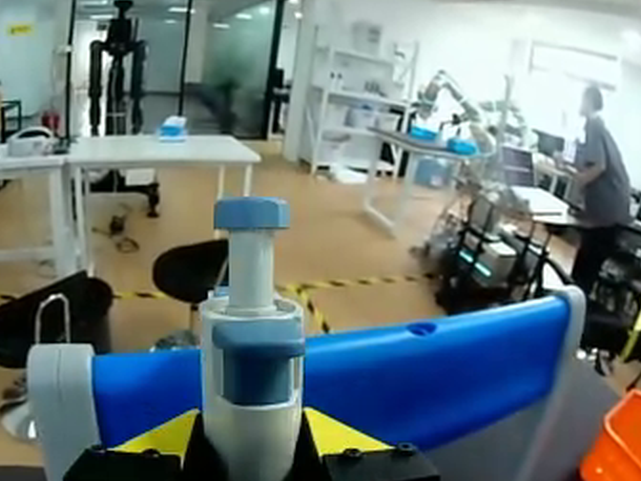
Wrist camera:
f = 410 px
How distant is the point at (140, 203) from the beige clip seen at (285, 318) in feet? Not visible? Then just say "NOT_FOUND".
NOT_FOUND
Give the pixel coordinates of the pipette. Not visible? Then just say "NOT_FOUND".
(252, 338)
